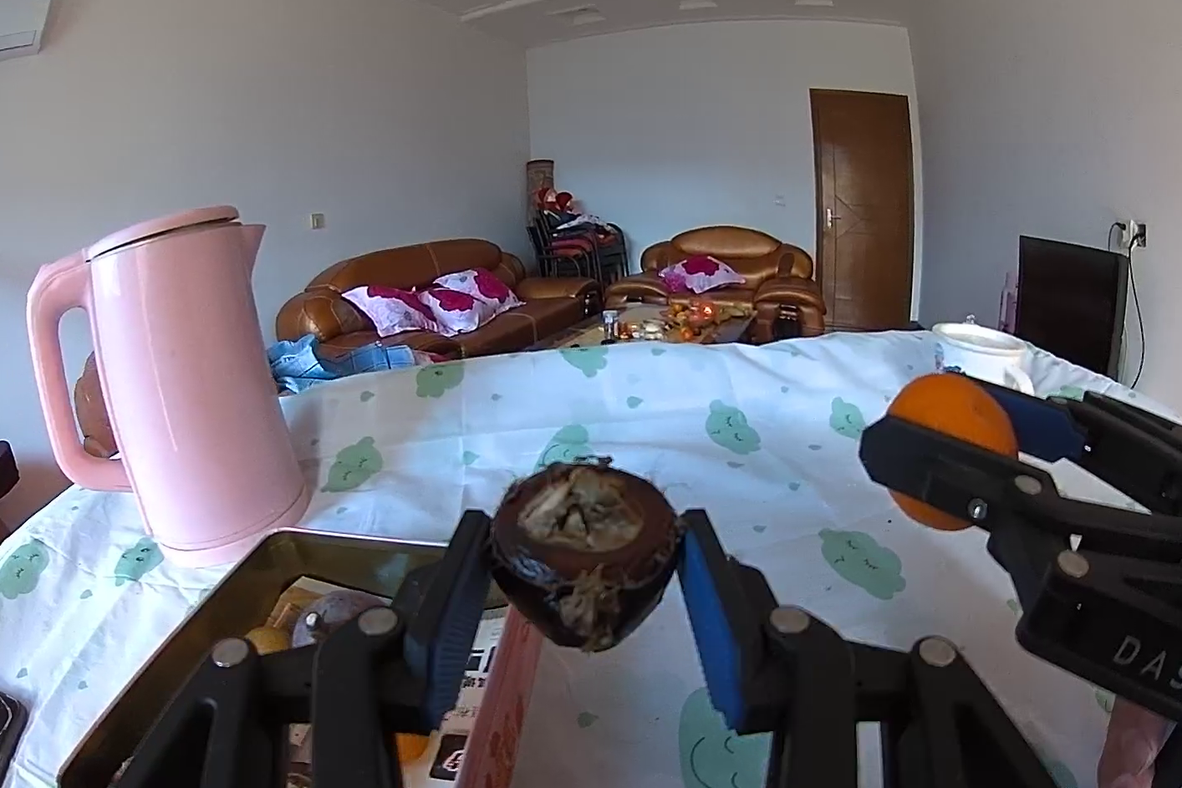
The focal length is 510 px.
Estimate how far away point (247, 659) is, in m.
0.061
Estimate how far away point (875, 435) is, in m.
0.117
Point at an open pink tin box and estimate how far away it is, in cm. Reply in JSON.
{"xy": [482, 759], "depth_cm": 12.7}
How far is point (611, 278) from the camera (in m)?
4.219
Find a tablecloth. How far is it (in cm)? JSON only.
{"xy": [766, 458], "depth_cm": 38.0}
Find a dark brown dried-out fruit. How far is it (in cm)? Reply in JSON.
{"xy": [584, 558], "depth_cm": 9.8}
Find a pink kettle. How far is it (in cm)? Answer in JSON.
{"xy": [181, 391], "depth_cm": 24.8}
